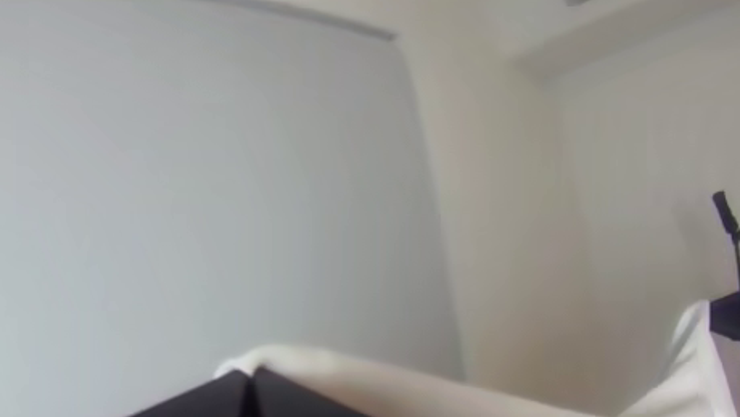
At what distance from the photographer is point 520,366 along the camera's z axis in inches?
62.61

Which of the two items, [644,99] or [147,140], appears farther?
[644,99]

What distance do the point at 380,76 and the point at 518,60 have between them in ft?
2.61

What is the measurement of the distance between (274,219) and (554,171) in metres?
1.32

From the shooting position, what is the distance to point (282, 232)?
1.09 meters

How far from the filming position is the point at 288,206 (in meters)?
1.12

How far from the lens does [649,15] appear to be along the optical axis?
68.88 inches

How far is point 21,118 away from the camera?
790 mm

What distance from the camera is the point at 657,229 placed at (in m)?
1.89

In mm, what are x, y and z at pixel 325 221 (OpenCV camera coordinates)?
(-94, 27, 1184)

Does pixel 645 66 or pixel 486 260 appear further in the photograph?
pixel 645 66

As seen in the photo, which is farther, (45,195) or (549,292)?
(549,292)

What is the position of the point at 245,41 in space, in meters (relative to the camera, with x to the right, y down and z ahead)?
(-0.264, -0.374, 1.170)

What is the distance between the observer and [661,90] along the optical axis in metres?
1.89

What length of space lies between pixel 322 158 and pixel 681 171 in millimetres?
1408

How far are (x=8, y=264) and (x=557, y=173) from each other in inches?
73.32

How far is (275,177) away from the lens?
1.12 m
